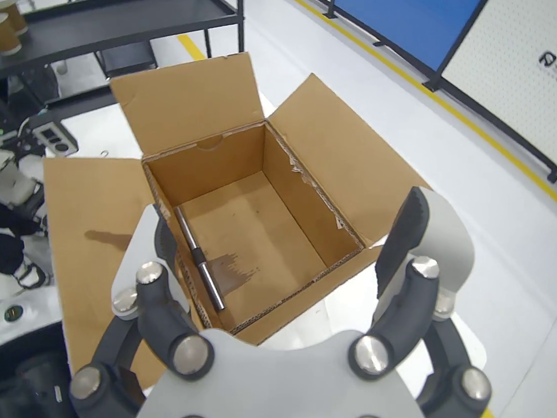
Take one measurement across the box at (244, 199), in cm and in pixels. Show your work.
Physical size ≈ 45.8 cm
Opposite edges: (50, 232), (413, 171)
Size in pixels = √((413 - 50)² + (232 - 171)²) = 368 px
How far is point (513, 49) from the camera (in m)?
1.470
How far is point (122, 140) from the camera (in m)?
0.596
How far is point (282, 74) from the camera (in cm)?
182.9
